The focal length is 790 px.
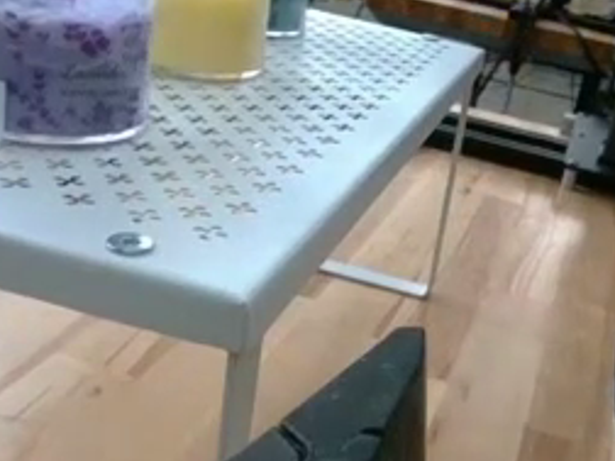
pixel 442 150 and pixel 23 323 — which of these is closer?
pixel 23 323

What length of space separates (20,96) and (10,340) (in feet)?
0.681

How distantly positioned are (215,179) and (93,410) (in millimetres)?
182

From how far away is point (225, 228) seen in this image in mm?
197

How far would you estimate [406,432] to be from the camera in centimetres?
8.3

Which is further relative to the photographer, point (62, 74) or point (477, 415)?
point (477, 415)

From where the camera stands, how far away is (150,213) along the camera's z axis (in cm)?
20.1

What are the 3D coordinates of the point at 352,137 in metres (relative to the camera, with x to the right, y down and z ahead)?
(0.016, -0.032, 0.272)

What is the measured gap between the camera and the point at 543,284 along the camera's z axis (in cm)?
54.3

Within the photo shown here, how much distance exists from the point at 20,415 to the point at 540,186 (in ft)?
1.689

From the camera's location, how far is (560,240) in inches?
24.32

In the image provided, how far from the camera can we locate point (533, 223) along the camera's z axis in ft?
2.109

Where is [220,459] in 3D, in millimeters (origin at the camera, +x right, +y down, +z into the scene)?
(-19, 52, 187)

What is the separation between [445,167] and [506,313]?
260 mm

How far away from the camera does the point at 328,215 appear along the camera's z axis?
212 mm

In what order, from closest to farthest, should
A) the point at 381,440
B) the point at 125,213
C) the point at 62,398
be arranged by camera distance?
the point at 381,440
the point at 125,213
the point at 62,398

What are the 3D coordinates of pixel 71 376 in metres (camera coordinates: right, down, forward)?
(-0.105, 0.067, 0.387)

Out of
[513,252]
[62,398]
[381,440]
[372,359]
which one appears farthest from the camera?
[513,252]

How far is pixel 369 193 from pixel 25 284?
0.103 metres

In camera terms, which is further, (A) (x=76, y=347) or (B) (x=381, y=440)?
(A) (x=76, y=347)

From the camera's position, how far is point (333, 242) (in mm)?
216

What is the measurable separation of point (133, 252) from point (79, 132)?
0.069 metres

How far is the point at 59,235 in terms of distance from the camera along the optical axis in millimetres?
186
